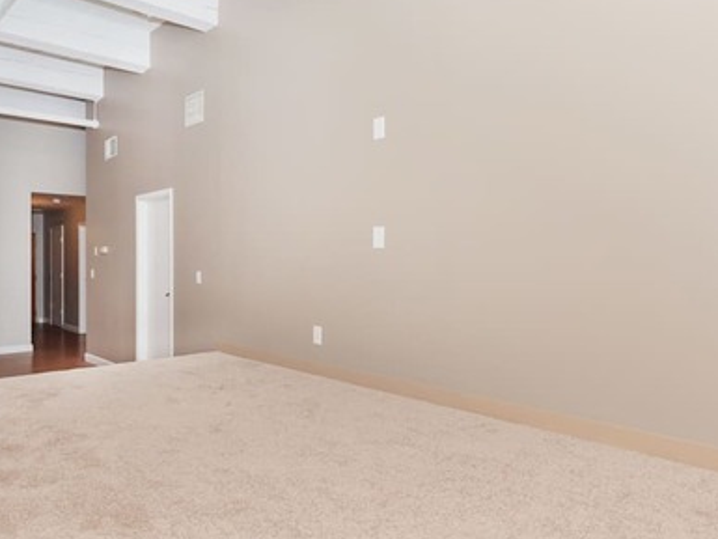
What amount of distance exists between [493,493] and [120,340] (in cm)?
617

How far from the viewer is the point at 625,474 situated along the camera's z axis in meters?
2.44

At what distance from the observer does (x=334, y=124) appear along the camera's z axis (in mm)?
4123

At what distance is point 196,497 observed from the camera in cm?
207

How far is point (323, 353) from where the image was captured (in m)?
4.26

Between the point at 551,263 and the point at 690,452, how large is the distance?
3.39 ft

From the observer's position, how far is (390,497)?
2126 mm

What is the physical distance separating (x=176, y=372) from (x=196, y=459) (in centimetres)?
187

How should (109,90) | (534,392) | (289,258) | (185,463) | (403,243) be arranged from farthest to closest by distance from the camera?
(109,90) > (289,258) > (403,243) > (534,392) > (185,463)

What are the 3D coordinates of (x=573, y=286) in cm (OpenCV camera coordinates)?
(106, 8, 292)

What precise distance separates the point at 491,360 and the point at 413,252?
32.8 inches

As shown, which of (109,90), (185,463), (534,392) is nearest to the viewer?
(185,463)

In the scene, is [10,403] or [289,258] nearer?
[10,403]

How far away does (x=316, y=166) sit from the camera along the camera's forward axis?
14.0ft

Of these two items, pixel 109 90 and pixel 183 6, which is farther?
pixel 109 90

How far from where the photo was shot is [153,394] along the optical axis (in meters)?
3.55

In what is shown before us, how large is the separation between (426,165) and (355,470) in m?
1.94

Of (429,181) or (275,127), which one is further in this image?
(275,127)

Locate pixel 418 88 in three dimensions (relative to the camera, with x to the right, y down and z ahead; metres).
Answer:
(0.36, -1.13, 3.57)

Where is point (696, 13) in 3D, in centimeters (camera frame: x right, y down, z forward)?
(143, -109, 253)

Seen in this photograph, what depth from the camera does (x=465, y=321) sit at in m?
3.38

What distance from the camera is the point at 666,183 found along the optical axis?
262cm

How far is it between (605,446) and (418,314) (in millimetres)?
1281
